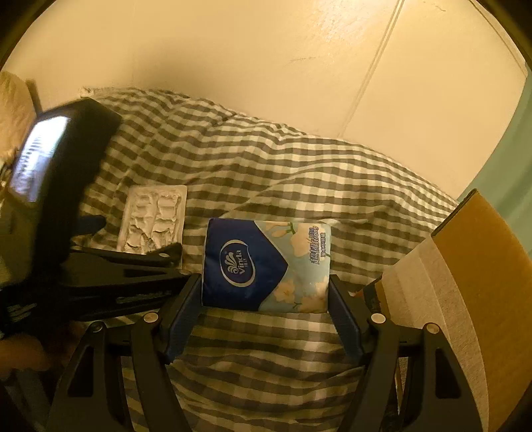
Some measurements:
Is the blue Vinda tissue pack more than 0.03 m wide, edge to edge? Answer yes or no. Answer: Yes
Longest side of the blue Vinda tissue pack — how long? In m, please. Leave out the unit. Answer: 0.065
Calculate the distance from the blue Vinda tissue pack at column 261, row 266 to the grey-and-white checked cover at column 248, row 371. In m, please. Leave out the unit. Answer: 0.085
